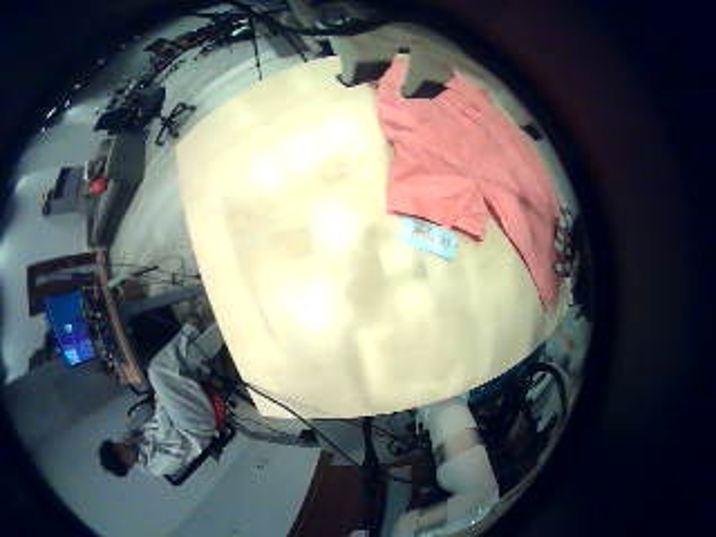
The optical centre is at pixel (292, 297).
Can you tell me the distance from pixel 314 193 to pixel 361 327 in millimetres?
215

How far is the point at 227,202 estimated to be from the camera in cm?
27.3

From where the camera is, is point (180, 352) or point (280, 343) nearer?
point (280, 343)

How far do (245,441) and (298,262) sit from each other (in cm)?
216.7

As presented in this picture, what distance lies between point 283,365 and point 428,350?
0.257 m

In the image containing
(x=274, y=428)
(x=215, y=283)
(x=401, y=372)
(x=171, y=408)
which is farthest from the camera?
(x=274, y=428)

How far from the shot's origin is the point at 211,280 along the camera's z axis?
0.324 metres

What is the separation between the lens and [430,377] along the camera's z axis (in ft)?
0.711

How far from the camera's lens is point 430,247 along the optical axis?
0.605 feet

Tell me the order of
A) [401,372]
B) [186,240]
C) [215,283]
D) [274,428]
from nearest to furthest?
[401,372] < [215,283] < [186,240] < [274,428]

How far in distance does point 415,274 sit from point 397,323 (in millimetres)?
76

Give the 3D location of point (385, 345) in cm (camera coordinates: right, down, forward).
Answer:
(14.5, 7.5, 23.5)

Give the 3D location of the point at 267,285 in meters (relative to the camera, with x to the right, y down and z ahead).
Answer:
(-0.043, -0.021, 0.281)

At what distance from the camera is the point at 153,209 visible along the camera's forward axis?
1.472 meters

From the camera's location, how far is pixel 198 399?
2.452 feet

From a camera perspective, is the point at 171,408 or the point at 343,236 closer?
the point at 343,236

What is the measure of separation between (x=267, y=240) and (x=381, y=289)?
19.2cm

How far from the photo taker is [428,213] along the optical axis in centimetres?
16.4

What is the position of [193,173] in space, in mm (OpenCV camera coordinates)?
(-225, -284, 287)

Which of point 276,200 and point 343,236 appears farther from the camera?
point 276,200

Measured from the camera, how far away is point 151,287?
173.9 centimetres

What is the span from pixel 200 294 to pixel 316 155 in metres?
1.154

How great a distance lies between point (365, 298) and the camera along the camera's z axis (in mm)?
232
